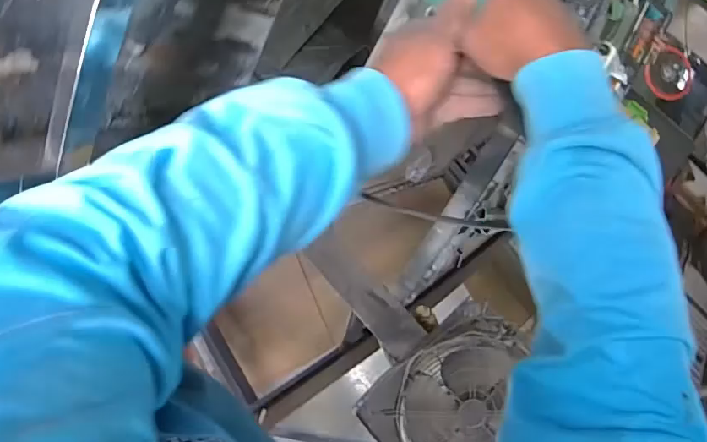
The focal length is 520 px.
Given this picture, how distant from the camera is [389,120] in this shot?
0.346 metres

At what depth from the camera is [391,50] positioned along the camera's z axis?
1.149 feet

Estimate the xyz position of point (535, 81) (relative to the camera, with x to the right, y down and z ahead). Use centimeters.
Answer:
(12.2, -8.7, 31.8)

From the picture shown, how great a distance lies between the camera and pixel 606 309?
28.1 cm

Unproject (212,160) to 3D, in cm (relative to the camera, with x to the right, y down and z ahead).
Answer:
(-7.6, -3.3, 27.4)

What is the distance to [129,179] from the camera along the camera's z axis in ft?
0.801

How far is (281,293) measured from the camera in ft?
6.321

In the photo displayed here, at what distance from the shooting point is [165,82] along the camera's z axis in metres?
0.383

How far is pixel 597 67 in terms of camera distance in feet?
0.990

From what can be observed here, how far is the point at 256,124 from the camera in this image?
30.9 cm

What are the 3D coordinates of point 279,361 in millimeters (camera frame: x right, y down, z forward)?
(-252, 505, 1811)

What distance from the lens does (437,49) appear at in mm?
355

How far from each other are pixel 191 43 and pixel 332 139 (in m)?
0.157
